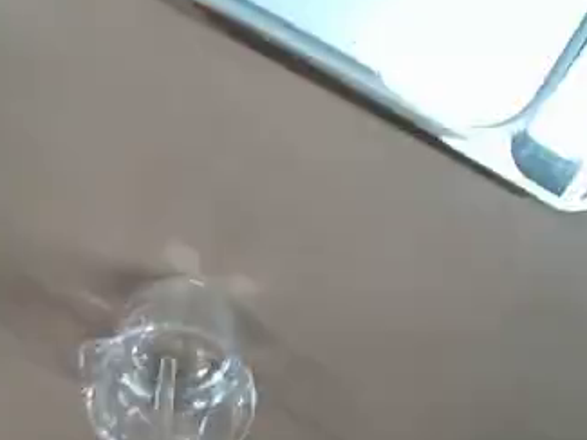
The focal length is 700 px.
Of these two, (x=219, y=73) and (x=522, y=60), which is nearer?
(x=522, y=60)

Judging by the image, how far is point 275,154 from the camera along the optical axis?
0.295m

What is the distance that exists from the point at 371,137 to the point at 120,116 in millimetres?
103

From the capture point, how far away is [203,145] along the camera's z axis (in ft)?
0.954

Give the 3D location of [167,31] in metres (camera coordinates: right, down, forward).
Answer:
(-0.050, -0.074, 0.281)

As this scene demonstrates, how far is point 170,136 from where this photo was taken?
0.947 feet

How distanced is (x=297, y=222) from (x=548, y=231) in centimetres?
10.6

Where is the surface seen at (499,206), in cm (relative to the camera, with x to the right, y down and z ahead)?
(8.4, -0.5, 31.0)

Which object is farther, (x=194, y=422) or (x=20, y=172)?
(x=20, y=172)

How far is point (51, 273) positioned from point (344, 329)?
13.0 cm

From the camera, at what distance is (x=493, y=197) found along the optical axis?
0.309 m

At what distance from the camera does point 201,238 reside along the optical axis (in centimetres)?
29.8

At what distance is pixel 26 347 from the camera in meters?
0.297

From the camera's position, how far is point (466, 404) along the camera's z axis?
1.068 feet

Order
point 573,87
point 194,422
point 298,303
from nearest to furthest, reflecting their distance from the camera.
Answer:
1. point 194,422
2. point 573,87
3. point 298,303

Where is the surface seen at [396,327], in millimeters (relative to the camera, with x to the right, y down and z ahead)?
(44, 48, 315)

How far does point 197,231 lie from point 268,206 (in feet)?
0.103

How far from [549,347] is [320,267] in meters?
0.109

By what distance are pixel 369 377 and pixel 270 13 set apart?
16.2 cm

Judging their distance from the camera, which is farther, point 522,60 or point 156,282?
point 156,282

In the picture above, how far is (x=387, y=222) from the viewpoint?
30.6 centimetres

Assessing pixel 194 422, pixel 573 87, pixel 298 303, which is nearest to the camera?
pixel 194 422

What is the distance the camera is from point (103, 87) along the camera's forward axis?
28.2 centimetres
